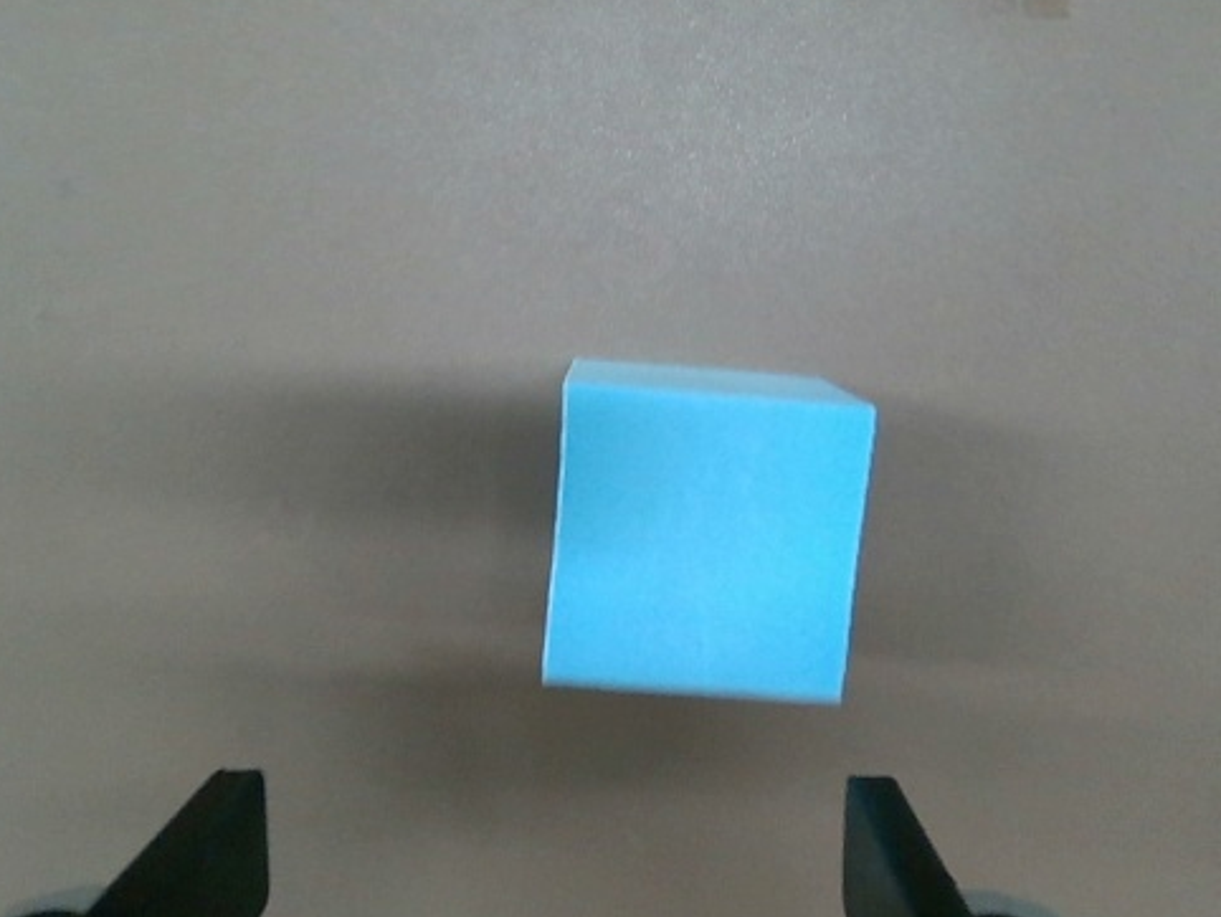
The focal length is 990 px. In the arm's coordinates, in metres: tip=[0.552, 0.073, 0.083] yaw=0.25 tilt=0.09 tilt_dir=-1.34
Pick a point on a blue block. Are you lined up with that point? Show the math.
Blue block: at (710, 495)
Where the gripper would land: (580, 609)
Error right in the image ≈ 0.029 m
Error up in the image ≈ 0.043 m
Image right, in the arm's axes = (cos(yaw), sin(yaw)) = (cos(0.25), sin(0.25)) = (0.969, 0.247)
Image up, in the arm's axes = (-sin(yaw), cos(yaw)) = (-0.247, 0.969)
Move = error right * image right + error up * image up = 0.029 * (0.969, 0.247) + 0.043 * (-0.247, 0.969) = (0.017, 0.049) m
Goal = tip + move = (0.552, 0.073) + (0.017, 0.049) = (0.569, 0.122) m
Length of the move = sqrt(0.017^2 + 0.049^2) = 0.052 m
Lined up (within 0.02 m)? 0.052 >= 0.02, so no
